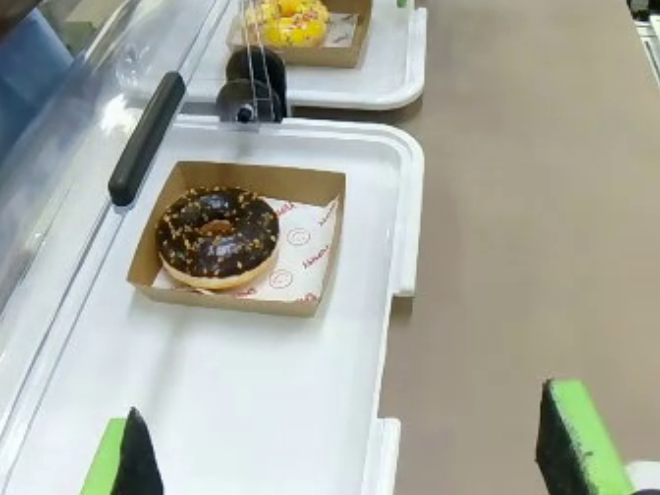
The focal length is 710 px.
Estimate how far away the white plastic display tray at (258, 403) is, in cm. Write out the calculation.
Physical span ≈ 23.4 cm
Edge pixels: (36, 364), (375, 406)
Span in pixels = √((375 − 36)² + (406 − 364)²) = 342 px
Distance = focal length × physical span / span in pixels = 710 × 23.4 / 342 = 48.6 cm
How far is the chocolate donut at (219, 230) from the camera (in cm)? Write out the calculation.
Physical span ≈ 9.3 cm
Edge pixels: (158, 238), (277, 238)
Span in pixels = 277 − 158 = 119 px
Distance = focal length × physical span / span in pixels = 710 × 9.3 / 119 = 55.5 cm
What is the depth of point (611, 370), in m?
0.48
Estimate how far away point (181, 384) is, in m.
0.46
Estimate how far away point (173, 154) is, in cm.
63.9
